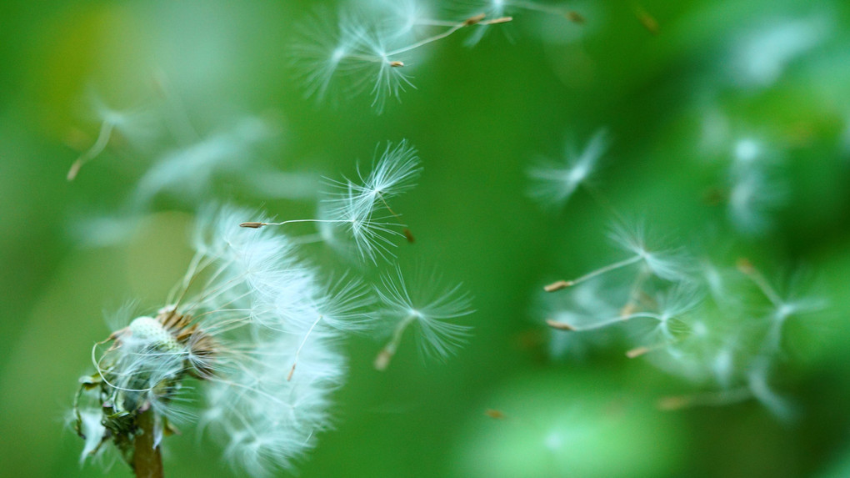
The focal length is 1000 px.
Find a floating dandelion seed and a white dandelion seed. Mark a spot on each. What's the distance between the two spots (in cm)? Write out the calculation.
Floating dandelion seed: at (372, 50), depth ≈ 8.7 cm
White dandelion seed: at (422, 314), depth ≈ 8.4 cm
Gap in the image plane ≈ 2.3 cm
Depth gap = 8.7 − 8.4 = 0.3 cm
Straight-line distance = √(gap in the image plane² + depth gap²) = √(2.3² + 0.3²) = 2.3 cm
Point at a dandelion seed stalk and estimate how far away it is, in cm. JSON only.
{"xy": [592, 274], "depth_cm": 7.7}
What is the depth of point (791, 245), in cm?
11.3
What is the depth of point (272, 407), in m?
0.081
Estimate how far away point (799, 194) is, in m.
0.111
